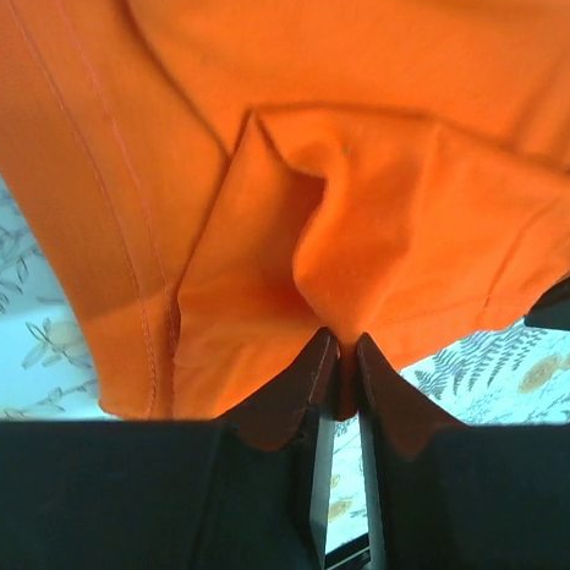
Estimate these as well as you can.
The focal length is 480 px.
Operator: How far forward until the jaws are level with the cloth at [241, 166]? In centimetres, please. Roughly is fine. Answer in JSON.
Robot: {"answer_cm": 3}
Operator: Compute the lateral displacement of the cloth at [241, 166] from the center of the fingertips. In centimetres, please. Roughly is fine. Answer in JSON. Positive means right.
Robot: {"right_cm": -3}
